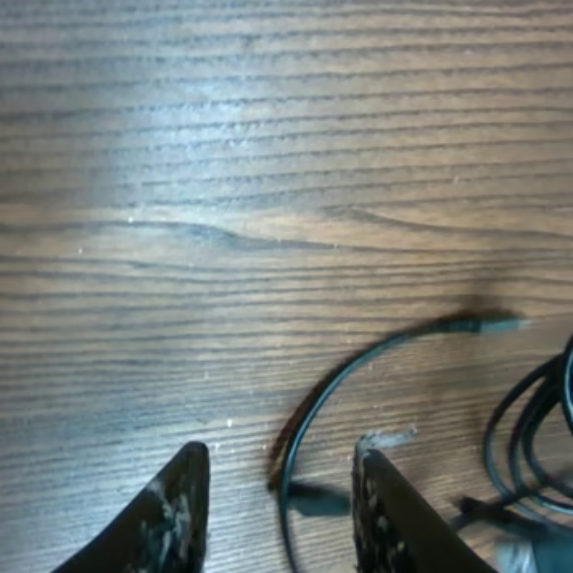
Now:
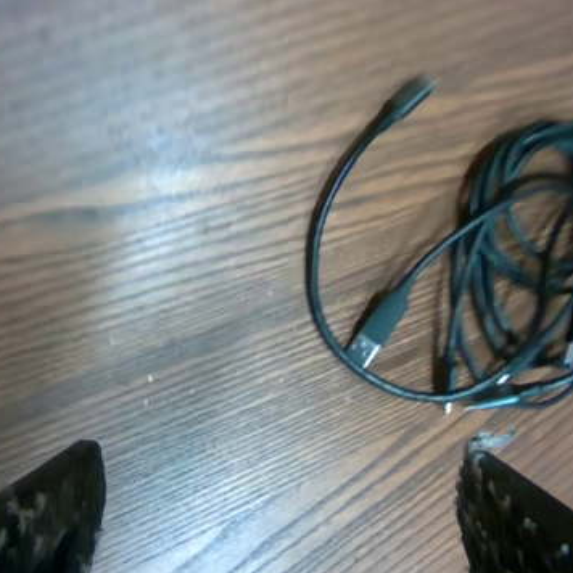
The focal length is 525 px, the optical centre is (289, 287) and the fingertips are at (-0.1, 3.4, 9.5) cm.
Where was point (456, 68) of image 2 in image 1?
out of view
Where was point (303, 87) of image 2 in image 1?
[470, 171]
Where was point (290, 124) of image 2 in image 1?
[446, 204]
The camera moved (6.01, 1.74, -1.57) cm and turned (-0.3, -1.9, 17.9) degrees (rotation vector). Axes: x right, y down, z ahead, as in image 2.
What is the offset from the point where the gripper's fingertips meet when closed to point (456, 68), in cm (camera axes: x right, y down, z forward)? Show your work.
Same point in image 1: out of view, so can't triangulate
Depth by eye: about 26.8 cm
Right of the camera = (x - centre x) * depth / focal length = (456 - 289) * 26.8 / 525 = 8.5 cm
Down from the camera = (y - centre y) * depth / focal length = (68 - 287) * 26.8 / 525 = -11.2 cm
From the fingertips = (right, down, depth) - fingertips = (8.5, -11.2, 26.8) - (-0.1, 3.4, 9.5) = (8.6, -14.6, 17.3) cm
Would closing now pinch that exact spot? no
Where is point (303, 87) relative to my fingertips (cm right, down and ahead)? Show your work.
Same point in image 1: (470, 171)
Lens distortion: small
Corrected for the turn = (470, 171) rotated by (0.3, 1.9, -17.9) degrees = (444, 114)
Shift in x = 444 - 303 = 141 px
Pixels from centre = 444 - 289 = 155 px
Depth = (focal length * move right - pixels from centre * move ahead) / shift = (525 * 6.01 - 155 * (-1.57)) / 141 = (3155.25 - (-243.35)) / 141 = 3398.6 / 141 = 24.1 cm
Right of the camera = (x - centre x) * depth / focal length = (303 - 289) * 24.1 / 525 = 0.6 cm
Down from the camera = (y - centre y) * depth / focal length = (87 - 287) * 24.1 / 525 = -9.2 cm
From the fingertips = (right, down, depth) - fingertips = (0.6, -9.2, 24.1) - (-0.1, 3.4, 9.5) = (0.7, -12.6, 14.6) cm
Would closing now pinch that exact spot? no
